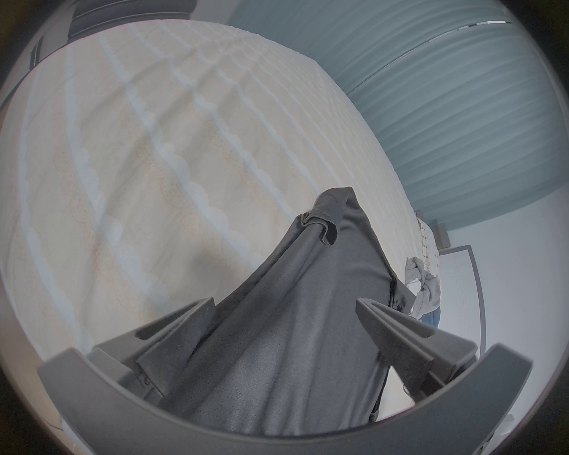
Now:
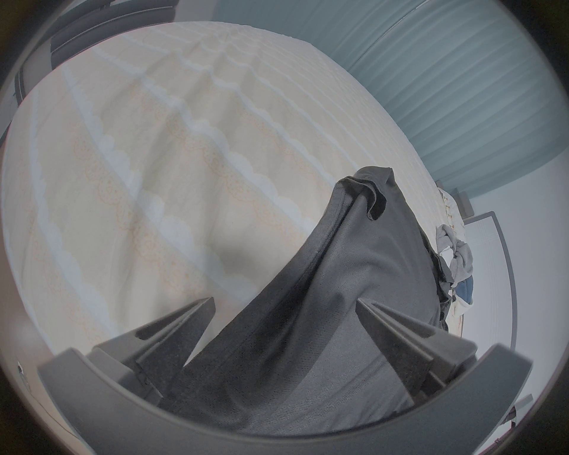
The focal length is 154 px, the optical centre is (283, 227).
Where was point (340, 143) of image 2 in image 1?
[311, 175]
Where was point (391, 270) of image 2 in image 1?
[343, 306]
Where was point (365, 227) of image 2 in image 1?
[319, 264]
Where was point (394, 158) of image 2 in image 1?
[371, 188]
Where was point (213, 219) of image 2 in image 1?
[162, 250]
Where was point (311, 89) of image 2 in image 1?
[297, 113]
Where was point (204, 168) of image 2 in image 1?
[161, 197]
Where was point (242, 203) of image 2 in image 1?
[191, 236]
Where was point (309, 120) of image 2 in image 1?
[283, 149]
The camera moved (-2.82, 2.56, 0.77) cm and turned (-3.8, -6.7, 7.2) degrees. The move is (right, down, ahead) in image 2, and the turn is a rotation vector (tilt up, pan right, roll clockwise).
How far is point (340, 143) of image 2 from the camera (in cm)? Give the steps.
Same point in image 1: (311, 175)
Lens distortion: too large to triangulate
Depth by eye ≈ 21.2 cm
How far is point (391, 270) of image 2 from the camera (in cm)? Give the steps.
Same point in image 1: (343, 306)
Lens distortion: too large to triangulate
Depth by eye ≈ 17.8 cm
